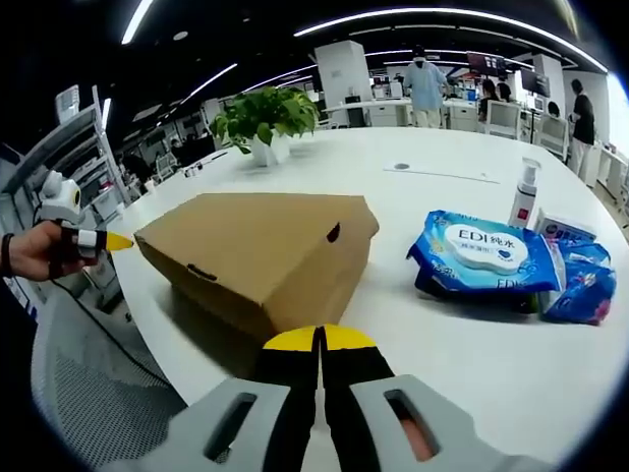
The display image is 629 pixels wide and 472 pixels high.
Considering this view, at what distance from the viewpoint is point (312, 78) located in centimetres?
479.2

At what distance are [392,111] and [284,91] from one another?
8.700 ft

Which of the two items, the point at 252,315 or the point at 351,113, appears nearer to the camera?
the point at 252,315

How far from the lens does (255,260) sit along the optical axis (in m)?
0.131

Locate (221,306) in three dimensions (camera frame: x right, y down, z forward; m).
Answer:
(-0.067, 0.051, 0.139)

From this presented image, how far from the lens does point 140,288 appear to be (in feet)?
1.037

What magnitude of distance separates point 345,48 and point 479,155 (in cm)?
547.1

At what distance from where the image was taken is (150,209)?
2.550ft

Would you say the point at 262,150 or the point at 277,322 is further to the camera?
the point at 262,150

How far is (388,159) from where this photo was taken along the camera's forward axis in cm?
54.3

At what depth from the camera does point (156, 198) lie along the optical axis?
907 millimetres

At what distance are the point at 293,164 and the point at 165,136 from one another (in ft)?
20.002

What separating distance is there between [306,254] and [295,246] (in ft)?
0.038

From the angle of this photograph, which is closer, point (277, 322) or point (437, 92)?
point (277, 322)

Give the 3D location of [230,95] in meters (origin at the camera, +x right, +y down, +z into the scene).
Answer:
(-2.510, -4.139, 4.988)

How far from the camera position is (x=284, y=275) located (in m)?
0.115

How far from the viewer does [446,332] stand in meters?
0.161

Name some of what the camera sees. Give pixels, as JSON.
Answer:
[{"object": "small pump bottle", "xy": [523, 203]}, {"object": "grey mesh chair", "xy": [84, 400]}]
